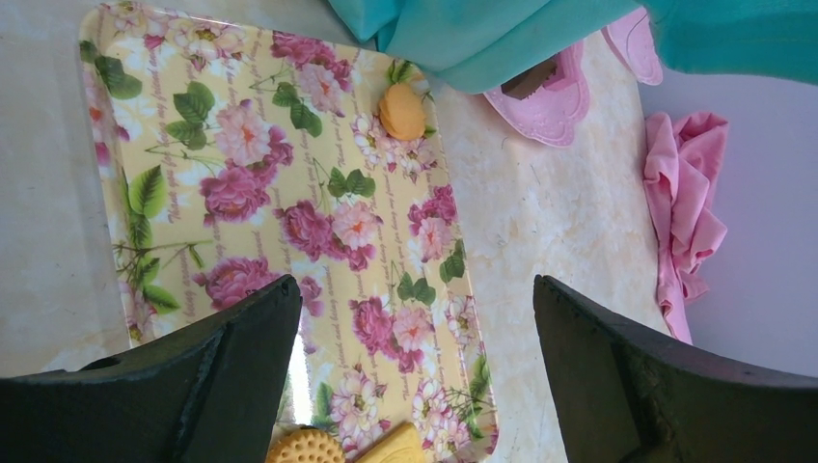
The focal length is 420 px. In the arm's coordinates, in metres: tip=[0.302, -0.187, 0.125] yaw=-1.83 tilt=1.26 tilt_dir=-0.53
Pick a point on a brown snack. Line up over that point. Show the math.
Brown snack: at (401, 113)
Going straight down, the gripper lands at: (290, 309)
Offset right in the image ≈ 0.059 m
Offset up in the image ≈ 0.136 m
Image right, in the arm's axes = (cos(yaw), sin(yaw)) = (cos(-1.83), sin(-1.83)) = (-0.256, -0.967)
Image up, in the arm's axes = (-sin(yaw), cos(yaw)) = (0.967, -0.256)
Move = offset right × image right + offset up × image up = 0.059 × (-0.256, -0.967) + 0.136 × (0.967, -0.256) = (0.116, -0.092) m
Goal = tip + move = (0.302, -0.187) + (0.116, -0.092) = (0.418, -0.279) m
Distance to move = √(0.116² + (-0.092)²) = 0.148 m
Lined up before moving (within 0.02 m)? 0.148 ≥ 0.02, so no
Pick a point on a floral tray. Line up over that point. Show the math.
Floral tray: at (262, 183)
Going straight down, the gripper lands at: (290, 309)
Offset right in the image ≈ -0.024 m
Offset up in the image ≈ 0.067 m
Image right, in the arm's axes = (cos(yaw), sin(yaw)) = (cos(-1.83), sin(-1.83)) = (-0.256, -0.967)
Image up, in the arm's axes = (-sin(yaw), cos(yaw)) = (0.967, -0.256)
Move = offset right × image right + offset up × image up = -0.024 × (-0.256, -0.967) + 0.067 × (0.967, -0.256) = (0.071, 0.006) m
Goal = tip + move = (0.302, -0.187) + (0.071, 0.006) = (0.373, -0.181) m
Distance to move = √(0.071² + 0.006²) = 0.071 m
Lined up before moving (within 0.02 m)? 0.071 ≥ 0.02, so no
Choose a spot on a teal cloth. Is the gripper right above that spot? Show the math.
Teal cloth: at (476, 40)
Going straight down, the gripper lands at: (290, 309)
Offset right in the image ≈ 0.053 m
Offset up in the image ≈ 0.143 m
Image right, in the arm's axes = (cos(yaw), sin(yaw)) = (cos(-1.83), sin(-1.83)) = (-0.256, -0.967)
Image up, in the arm's axes = (-sin(yaw), cos(yaw)) = (0.967, -0.256)
Move = offset right × image right + offset up × image up = 0.053 × (-0.256, -0.967) + 0.143 × (0.967, -0.256) = (0.125, -0.088) m
Goal = tip + move = (0.302, -0.187) + (0.125, -0.088) = (0.427, -0.275) m
Distance to move = √(0.125² + (-0.088)²) = 0.153 m
Lined up (within 0.02 m)? 0.153 ≥ 0.02, so no
